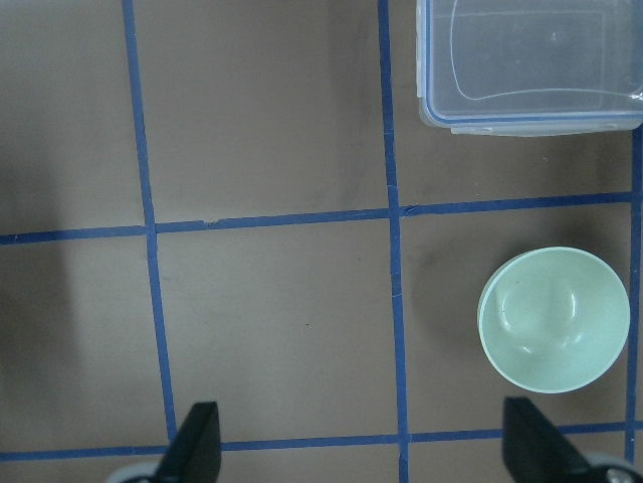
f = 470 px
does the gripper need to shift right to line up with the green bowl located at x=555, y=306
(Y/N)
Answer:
Y.
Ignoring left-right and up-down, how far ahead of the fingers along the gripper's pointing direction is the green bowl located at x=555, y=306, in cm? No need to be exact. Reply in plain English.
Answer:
Around 31 centimeters to go.
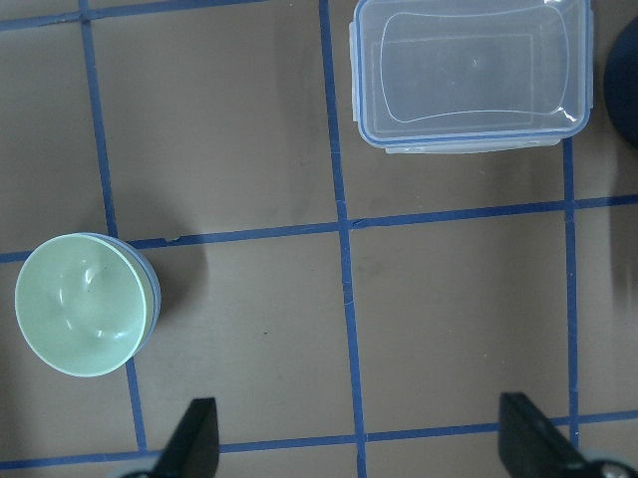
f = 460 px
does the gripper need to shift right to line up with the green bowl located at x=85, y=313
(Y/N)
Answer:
N.
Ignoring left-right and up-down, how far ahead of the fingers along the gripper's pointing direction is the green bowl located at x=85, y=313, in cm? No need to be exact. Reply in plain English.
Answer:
Around 33 centimeters to go.
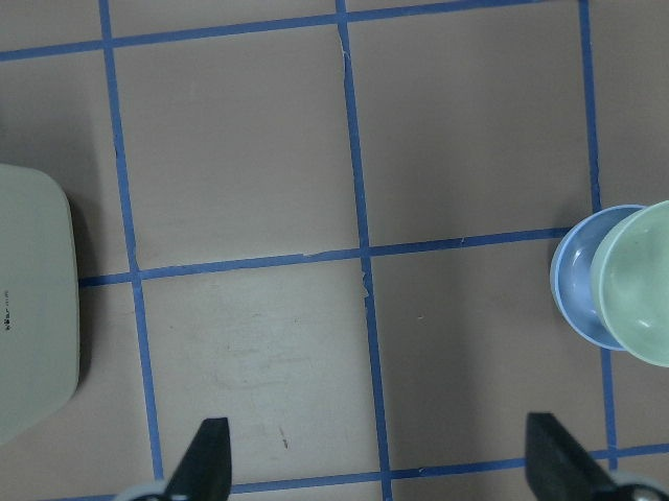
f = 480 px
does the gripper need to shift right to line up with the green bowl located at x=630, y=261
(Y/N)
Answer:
Y.
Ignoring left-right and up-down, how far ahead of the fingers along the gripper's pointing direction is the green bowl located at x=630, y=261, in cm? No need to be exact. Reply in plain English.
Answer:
Around 31 centimeters to go.
